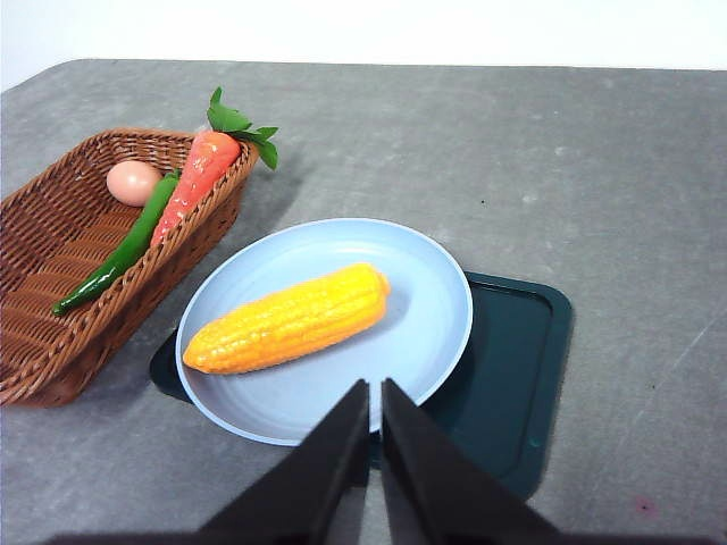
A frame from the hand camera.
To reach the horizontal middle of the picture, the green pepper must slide right.
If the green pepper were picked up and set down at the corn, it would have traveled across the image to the right.
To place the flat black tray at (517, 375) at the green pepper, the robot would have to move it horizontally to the left in the image.
